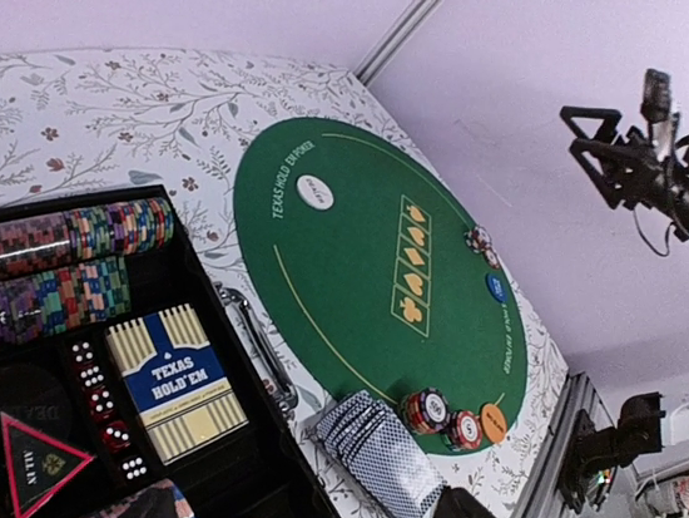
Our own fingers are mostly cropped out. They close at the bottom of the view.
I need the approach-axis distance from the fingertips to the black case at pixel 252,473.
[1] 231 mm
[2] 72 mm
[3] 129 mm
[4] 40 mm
3
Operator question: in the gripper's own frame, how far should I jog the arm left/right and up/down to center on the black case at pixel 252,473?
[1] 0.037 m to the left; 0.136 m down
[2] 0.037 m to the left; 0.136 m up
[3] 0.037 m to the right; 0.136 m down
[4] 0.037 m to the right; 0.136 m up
1
